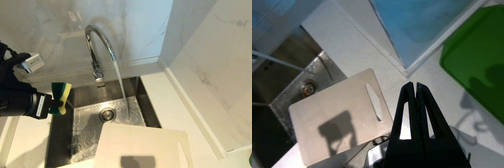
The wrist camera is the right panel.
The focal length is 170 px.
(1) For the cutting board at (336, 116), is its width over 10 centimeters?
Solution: yes
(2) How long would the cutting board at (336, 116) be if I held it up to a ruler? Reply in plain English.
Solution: It's 38.9 centimeters long.
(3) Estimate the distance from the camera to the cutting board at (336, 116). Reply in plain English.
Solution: Around 64.3 centimeters.
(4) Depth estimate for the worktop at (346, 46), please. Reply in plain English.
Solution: That's 71.8 centimeters.
